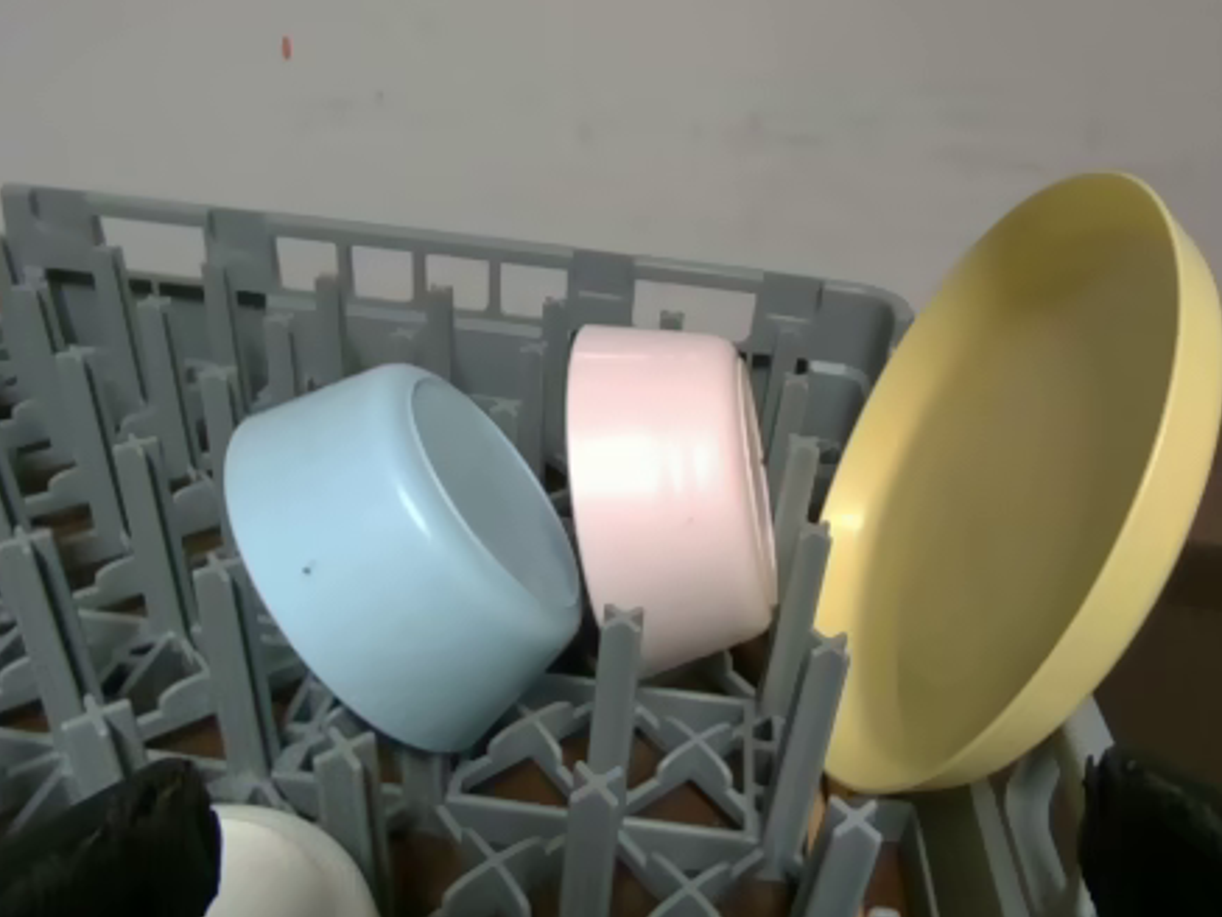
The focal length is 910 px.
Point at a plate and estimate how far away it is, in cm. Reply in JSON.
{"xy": [1027, 482], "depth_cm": 26.9}
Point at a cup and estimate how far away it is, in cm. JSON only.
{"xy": [295, 901], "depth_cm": 13.8}
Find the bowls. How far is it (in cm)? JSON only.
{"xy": [415, 549], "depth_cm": 22.5}
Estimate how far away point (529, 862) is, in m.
0.25
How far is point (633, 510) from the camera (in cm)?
25.2
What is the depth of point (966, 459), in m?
0.31
